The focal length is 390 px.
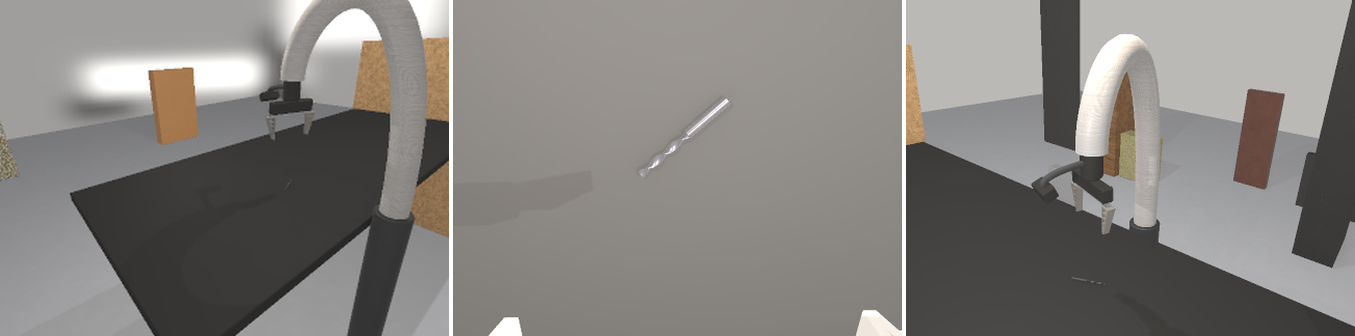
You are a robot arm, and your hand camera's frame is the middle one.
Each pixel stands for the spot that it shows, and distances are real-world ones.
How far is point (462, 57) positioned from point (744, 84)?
0.182 m

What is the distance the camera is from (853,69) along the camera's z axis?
0.857ft

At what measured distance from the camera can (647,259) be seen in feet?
1.053

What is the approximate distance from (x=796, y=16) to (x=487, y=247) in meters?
0.283

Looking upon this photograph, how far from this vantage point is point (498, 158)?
274 millimetres

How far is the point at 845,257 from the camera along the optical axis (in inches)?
13.04

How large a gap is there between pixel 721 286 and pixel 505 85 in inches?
9.18

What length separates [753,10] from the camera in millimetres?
241

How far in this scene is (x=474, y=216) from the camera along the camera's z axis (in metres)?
0.294

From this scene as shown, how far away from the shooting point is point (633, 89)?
0.258 meters

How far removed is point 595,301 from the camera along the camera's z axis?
339 millimetres

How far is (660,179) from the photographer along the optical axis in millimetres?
289

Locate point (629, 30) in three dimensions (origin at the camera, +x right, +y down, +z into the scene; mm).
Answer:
(-30, -86, 242)

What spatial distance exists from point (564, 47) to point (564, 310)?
22.7 centimetres

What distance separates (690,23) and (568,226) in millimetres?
176

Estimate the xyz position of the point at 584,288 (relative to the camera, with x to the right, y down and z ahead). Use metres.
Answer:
(-0.080, 0.104, 0.332)

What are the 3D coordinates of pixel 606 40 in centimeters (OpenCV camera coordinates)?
(-4.5, -8.0, 24.4)

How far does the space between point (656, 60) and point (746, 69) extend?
5.9 cm
